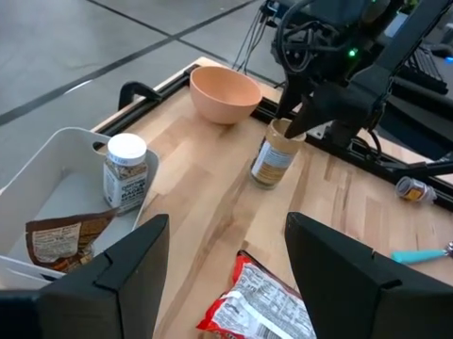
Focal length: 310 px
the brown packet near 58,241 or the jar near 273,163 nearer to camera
The brown packet, by the look of it.
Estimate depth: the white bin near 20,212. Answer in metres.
Its depth is about 0.348 metres.
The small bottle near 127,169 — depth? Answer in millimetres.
Depth: 360 millimetres.
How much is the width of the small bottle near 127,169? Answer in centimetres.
Maybe 5.4 centimetres.
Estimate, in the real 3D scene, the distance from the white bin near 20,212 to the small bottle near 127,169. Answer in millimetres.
About 131 millimetres apart.
